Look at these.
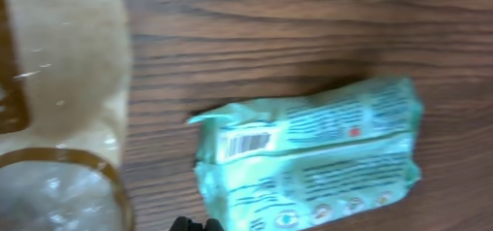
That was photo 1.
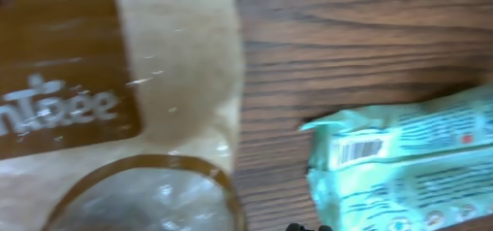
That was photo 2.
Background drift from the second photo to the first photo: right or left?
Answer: Left
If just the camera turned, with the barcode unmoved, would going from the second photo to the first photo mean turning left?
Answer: No
